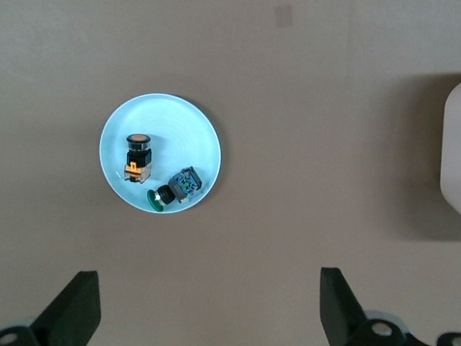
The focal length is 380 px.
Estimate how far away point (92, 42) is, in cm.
55.8
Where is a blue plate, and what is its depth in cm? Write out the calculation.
Pixel: (184, 137)
Opposite edges: (100, 153), (220, 153)
Span in pixels = 220 - 100 = 120 px
Actual span ≈ 18.4 cm
Depth = focal length × actual span / span in pixels = 380 × 18.4 / 120 = 58.3 cm
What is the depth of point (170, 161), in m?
0.582
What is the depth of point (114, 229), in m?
0.609
